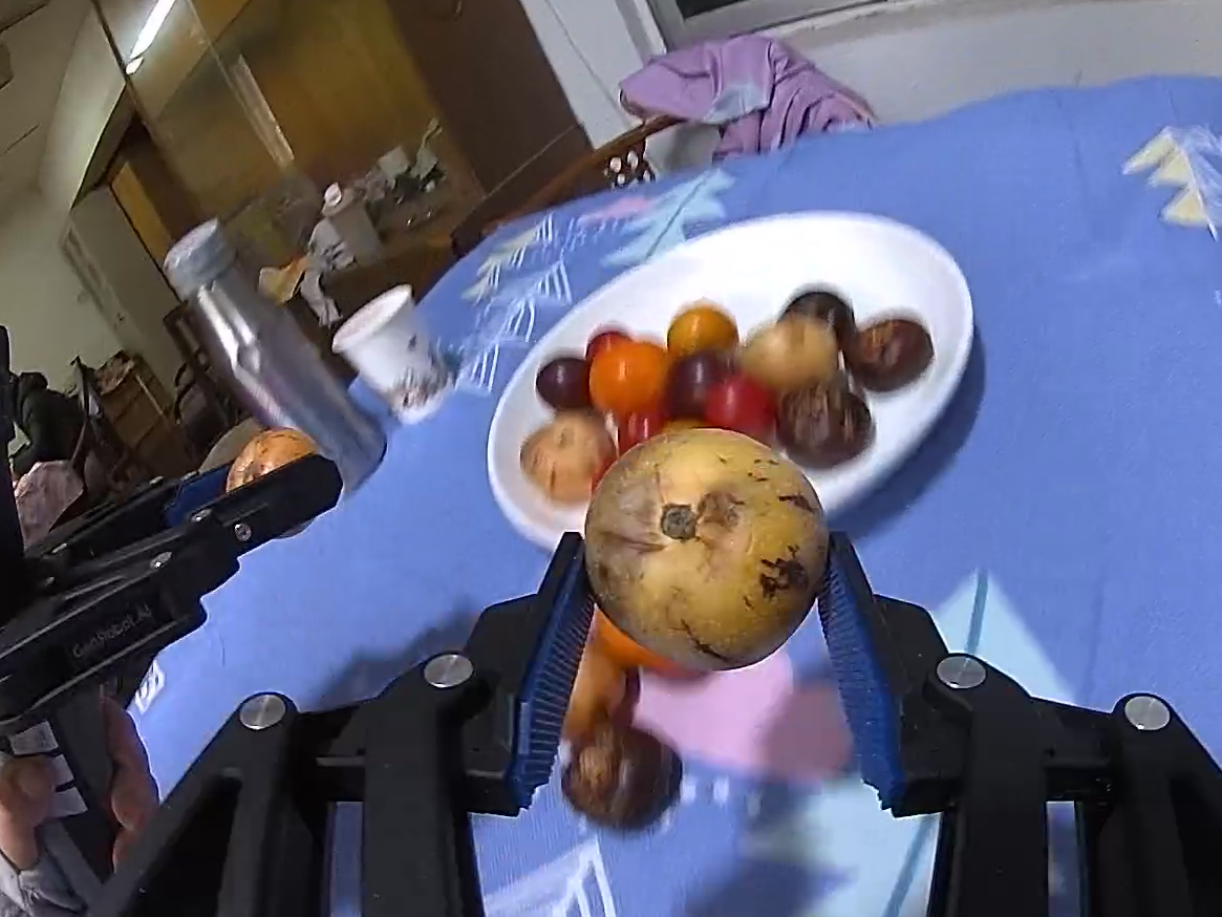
Is it correct to say that the paper cup located at <386, 345> sits nearer to the camera than the yellow-brown fruit located at <706, 530>?
A: yes
B: no
-> B: no
To crop this photo so the paper cup located at <386, 345> stays in but the dark round fruit located at <887, 355> is cut off, which side should I trim from, right or left?
A: right
B: left
-> A: right
Which vertical rule-of-thirds line is the paper cup located at <386, 345> farther from: right or left?
A: right
B: left
-> A: right
If you stood behind the camera looking the way it points, which hand would be on the side of the white plate located at <881, 264>: left or right?
A: left
B: right
-> B: right
Would the paper cup located at <386, 345> slide through a gap that the dark round fruit located at <887, 355> only barely fits through?
A: yes
B: no
-> B: no
Would the dark round fruit located at <887, 355> have a smaller row number than the yellow-brown fruit located at <706, 530> in an image array where row 0 is the top?
A: no
B: yes
-> B: yes
